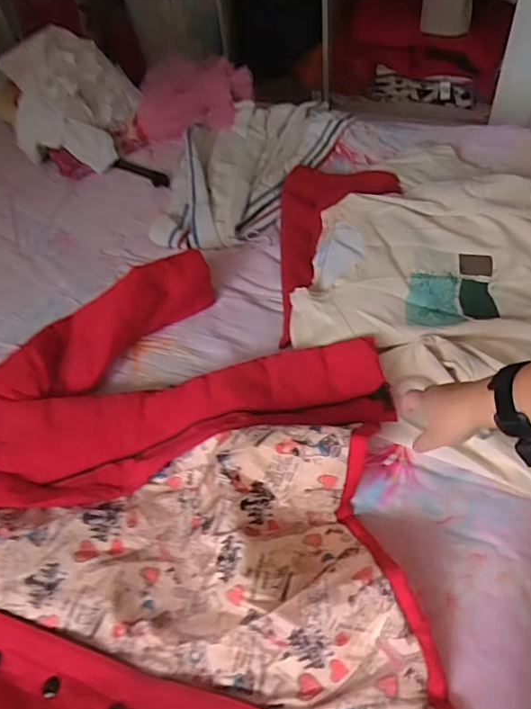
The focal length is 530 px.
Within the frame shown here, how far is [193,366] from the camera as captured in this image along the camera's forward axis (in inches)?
36.55

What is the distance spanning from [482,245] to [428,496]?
1.617 ft

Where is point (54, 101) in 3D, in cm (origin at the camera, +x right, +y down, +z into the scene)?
(-46.0, -55.3, 116.6)

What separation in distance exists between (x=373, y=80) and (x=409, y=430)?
68.00 inches

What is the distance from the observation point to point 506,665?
601mm

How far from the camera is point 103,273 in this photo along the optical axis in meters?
1.078

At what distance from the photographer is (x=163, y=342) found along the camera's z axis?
0.953 m

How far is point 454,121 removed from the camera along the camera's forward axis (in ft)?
6.652

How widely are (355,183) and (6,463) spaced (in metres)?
0.844

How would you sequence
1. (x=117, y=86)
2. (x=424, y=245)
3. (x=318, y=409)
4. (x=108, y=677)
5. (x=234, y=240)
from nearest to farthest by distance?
(x=108, y=677) → (x=318, y=409) → (x=424, y=245) → (x=234, y=240) → (x=117, y=86)

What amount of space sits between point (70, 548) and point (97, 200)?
79.5 cm

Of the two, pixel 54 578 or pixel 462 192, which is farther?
pixel 462 192

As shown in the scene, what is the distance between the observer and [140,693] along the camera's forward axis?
1.981 feet

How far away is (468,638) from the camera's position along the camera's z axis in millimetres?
616

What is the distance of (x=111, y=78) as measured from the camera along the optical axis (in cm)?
123.4

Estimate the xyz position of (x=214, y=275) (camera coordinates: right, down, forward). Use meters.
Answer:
(-0.100, -0.155, 1.043)

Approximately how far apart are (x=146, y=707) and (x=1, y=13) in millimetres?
2166

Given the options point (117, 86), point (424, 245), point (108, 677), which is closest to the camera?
point (108, 677)

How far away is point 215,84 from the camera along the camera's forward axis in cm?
127.1

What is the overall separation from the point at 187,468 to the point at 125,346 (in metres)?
0.289

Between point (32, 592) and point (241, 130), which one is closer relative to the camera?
point (32, 592)

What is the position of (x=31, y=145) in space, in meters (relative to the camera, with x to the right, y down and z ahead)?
(-0.538, -0.483, 1.234)

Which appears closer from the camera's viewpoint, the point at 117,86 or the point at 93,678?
the point at 93,678
